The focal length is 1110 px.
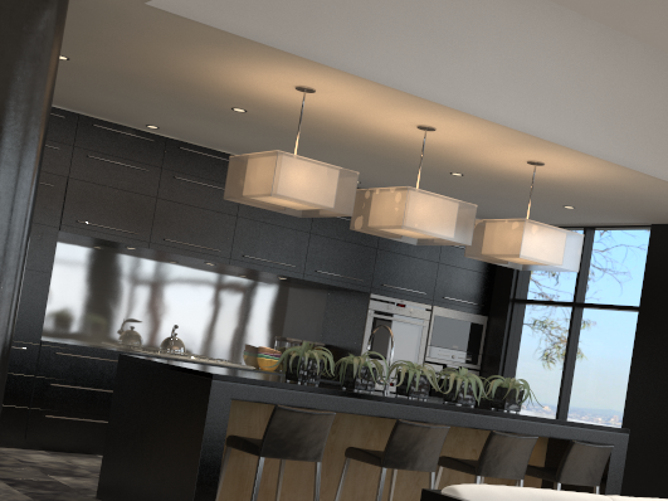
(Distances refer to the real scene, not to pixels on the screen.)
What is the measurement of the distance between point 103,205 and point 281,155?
2816mm

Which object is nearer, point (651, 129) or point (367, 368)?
point (367, 368)

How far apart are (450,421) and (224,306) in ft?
12.7

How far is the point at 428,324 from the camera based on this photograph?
10.2 m

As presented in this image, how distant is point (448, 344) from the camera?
1035 centimetres

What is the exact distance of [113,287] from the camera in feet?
30.3

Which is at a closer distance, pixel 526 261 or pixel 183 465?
pixel 183 465

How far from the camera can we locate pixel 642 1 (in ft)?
22.2

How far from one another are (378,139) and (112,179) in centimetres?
220

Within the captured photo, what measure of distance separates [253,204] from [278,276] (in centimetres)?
300

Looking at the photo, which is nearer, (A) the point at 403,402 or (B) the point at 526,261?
(A) the point at 403,402

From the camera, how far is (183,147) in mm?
8800

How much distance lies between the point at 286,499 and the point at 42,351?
2.68m

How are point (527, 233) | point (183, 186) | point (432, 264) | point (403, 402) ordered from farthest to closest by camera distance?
point (432, 264) → point (183, 186) → point (527, 233) → point (403, 402)

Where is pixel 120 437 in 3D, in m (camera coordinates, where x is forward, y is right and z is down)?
(6.27, -1.21, 1.06)

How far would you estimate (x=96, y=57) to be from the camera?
6537 mm

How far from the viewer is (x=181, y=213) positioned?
882cm

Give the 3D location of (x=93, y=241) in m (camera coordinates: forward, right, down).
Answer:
(8.81, -1.88, -0.07)

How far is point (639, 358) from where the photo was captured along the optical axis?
29.6 feet

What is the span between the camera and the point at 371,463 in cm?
612

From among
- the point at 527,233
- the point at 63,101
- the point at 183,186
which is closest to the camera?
the point at 527,233

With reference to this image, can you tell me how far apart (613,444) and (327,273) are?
326 cm

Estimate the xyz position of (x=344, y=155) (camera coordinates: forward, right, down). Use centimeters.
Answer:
(836, 8, -70)
